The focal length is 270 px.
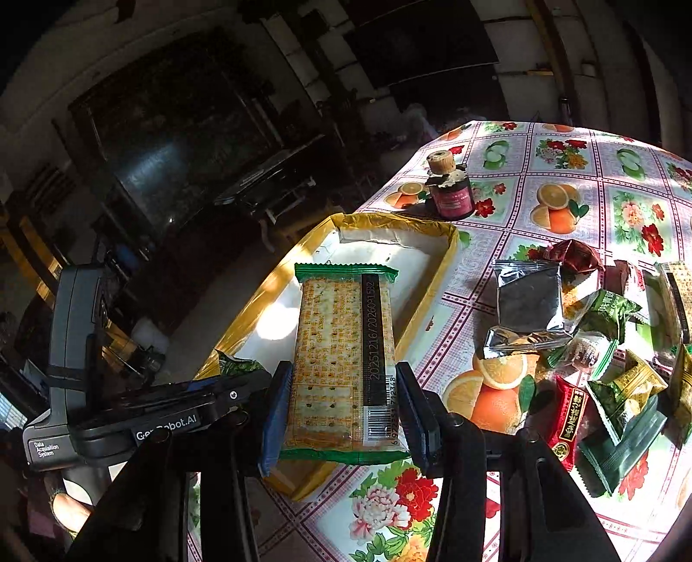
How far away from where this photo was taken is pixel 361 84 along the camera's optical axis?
6.645ft

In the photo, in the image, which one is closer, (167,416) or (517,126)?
(167,416)

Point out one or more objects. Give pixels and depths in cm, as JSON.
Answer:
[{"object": "cork lid", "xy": [440, 163], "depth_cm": 27.3}, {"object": "long cracker pack", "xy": [344, 354], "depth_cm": 11.6}, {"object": "fruit-print tablecloth", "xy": [562, 207], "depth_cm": 23.3}]

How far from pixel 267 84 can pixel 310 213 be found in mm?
2539

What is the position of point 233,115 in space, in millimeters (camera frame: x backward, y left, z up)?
(-2468, 1311, 2229)

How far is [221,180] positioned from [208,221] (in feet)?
1.784

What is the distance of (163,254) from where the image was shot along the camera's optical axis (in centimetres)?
224.5

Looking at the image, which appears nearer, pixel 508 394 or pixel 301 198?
pixel 508 394

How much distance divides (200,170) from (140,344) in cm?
198.3

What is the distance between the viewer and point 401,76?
5.708 ft

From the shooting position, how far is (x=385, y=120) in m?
2.284

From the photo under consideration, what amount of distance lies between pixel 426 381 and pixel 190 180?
309.8 cm

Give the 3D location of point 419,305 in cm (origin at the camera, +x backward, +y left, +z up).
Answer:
(-20.5, -6.2, -0.5)

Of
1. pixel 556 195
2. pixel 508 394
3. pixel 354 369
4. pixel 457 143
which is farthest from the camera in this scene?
pixel 457 143

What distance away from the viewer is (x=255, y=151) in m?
2.801

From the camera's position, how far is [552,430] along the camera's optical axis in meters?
0.114

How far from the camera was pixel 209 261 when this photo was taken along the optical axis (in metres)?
2.623

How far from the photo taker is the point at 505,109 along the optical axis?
1.459 metres
